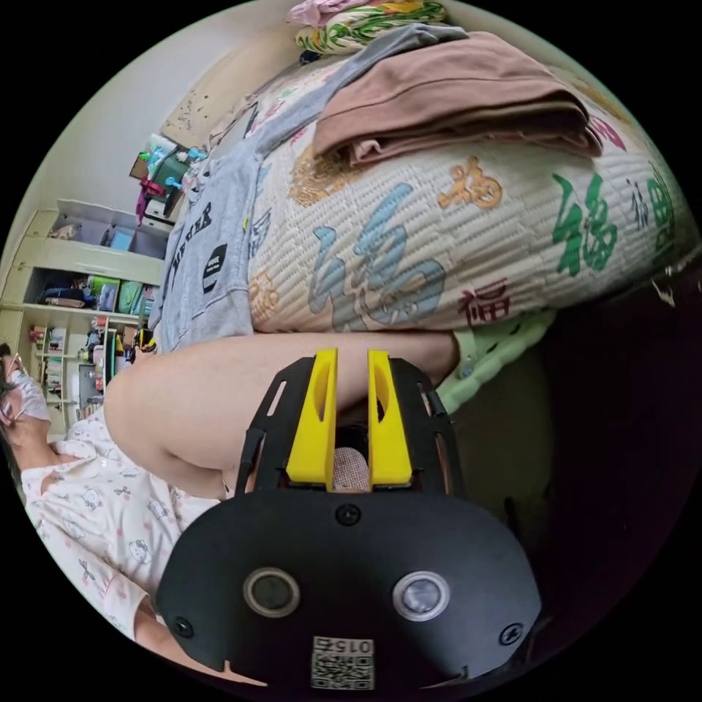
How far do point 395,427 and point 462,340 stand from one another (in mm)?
257

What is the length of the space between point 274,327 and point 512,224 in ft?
1.139

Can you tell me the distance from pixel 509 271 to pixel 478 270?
0.036 meters

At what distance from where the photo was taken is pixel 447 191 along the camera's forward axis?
6.24 inches

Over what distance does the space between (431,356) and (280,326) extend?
9.41 inches

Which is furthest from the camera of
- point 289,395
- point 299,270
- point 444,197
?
point 299,270

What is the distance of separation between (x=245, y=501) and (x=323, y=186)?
32.5 centimetres

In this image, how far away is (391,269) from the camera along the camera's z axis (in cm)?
21.5

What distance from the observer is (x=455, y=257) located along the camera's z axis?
186 millimetres

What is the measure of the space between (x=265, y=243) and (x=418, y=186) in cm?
22.6

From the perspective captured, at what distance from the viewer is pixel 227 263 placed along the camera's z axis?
292 mm

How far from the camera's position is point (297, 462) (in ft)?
0.208

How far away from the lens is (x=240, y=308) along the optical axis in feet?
0.952

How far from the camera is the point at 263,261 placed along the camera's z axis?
10.79 inches

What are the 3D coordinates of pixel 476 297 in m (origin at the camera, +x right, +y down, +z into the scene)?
(0.144, -0.070, 0.211)

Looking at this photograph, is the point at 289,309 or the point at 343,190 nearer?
the point at 343,190

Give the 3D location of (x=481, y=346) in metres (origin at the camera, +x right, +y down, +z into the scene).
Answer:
(0.202, -0.017, 0.289)

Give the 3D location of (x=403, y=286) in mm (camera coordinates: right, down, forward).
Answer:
(58, -82, 226)

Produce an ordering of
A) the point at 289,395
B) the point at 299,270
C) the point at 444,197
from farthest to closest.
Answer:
the point at 299,270
the point at 444,197
the point at 289,395

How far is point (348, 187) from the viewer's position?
206 millimetres

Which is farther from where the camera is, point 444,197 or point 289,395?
point 444,197

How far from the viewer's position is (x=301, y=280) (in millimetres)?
258

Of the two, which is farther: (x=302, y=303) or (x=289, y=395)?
(x=302, y=303)
